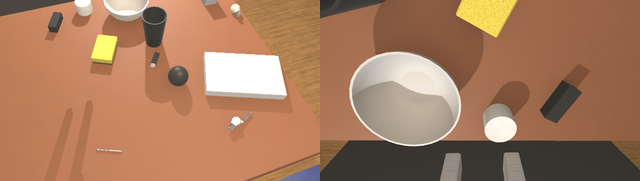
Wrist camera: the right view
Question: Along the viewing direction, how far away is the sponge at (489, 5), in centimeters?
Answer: Maybe 21.3 cm.

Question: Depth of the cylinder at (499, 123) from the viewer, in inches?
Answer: I'd estimate 10.7 in.

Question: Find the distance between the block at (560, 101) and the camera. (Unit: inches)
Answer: I'd say 10.9 in.

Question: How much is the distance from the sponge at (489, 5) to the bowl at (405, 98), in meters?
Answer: About 0.189 m apart.

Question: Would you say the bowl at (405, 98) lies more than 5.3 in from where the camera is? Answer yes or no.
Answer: yes

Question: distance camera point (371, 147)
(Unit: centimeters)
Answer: It's about 65.4 cm away.

